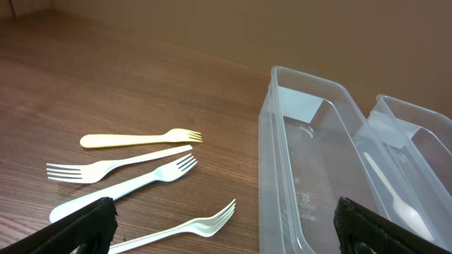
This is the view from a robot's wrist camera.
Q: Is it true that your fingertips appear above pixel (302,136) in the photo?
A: No.
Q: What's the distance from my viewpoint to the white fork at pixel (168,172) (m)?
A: I'd say 0.286 m.
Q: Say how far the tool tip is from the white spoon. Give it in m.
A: I estimate 0.249 m.
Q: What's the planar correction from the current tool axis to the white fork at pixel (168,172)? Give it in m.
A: You'd move 0.072 m to the left and 0.104 m down.
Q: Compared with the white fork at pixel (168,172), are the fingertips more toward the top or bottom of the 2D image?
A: The fingertips are nearer the bottom of the 2D image than the white fork at pixel (168,172).
